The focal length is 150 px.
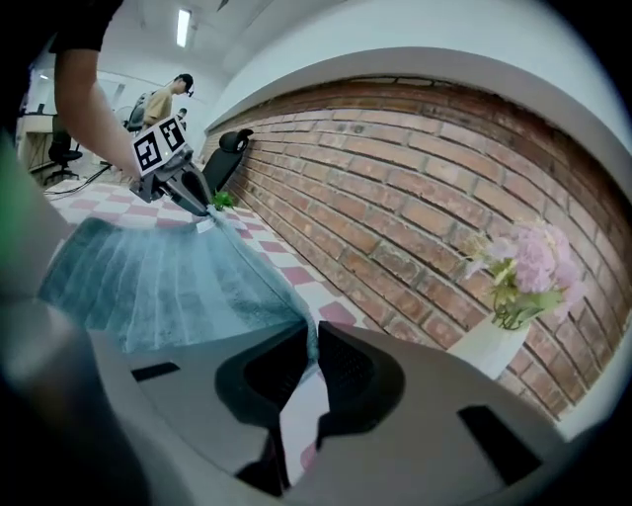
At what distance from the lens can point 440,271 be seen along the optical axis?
255 millimetres

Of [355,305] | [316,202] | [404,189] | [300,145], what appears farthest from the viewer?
[300,145]

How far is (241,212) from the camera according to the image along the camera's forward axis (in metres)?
0.585

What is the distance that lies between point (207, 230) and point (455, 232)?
501 mm

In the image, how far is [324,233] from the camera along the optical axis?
43.6cm

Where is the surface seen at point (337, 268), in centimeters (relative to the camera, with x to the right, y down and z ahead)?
(5.5, 5.2, 40.4)

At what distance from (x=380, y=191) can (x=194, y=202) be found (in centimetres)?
41.2

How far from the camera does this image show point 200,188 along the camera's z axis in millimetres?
254

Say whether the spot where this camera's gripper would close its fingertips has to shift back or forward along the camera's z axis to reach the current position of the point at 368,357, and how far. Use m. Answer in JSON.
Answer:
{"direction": "back", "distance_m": 0.049}

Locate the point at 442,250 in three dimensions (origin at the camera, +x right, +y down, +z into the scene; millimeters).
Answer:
(260, 2, 255)

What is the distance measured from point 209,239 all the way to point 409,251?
1.346 feet

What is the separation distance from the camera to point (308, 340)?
98 mm

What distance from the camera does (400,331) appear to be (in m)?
0.291

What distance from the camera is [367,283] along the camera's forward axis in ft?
1.146

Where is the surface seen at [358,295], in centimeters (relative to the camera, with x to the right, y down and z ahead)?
(10.5, 11.5, 36.1)

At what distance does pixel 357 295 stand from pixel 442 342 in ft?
0.747

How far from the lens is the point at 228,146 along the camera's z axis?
2.426ft

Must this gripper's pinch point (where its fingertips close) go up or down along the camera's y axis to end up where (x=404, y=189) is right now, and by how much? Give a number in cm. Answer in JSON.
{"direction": "up", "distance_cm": 19.4}

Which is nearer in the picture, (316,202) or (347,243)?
(347,243)

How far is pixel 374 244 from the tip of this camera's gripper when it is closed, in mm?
287

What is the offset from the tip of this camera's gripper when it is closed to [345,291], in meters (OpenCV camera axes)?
(0.081, 0.058, 0.277)

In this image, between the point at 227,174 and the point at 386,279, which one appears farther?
the point at 227,174

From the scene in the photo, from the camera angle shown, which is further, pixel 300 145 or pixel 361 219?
pixel 300 145

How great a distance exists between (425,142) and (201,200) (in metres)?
0.531

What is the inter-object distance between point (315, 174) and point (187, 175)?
37.0cm

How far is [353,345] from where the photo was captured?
0.070m

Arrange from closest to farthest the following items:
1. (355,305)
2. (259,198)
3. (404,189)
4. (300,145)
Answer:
(404,189) < (355,305) < (300,145) < (259,198)
